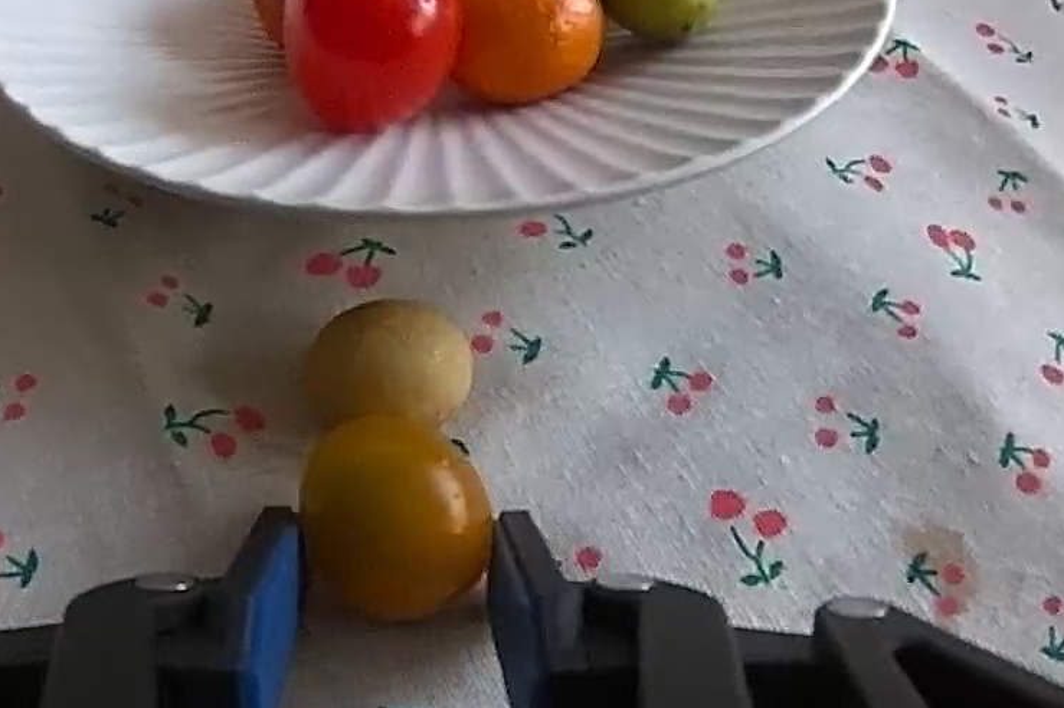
> Camera directions only: what left/right, up/down and forward/back move takes the red tomato at pixel (x=367, y=6) to the yellow tomato at pixel (x=392, y=500)? (in centimetres)
right 0.5, down 8.0, back 5.2
> Quick check: is the yellow tomato at pixel (x=392, y=500) narrow enough for fingers that open to 6cm?
yes
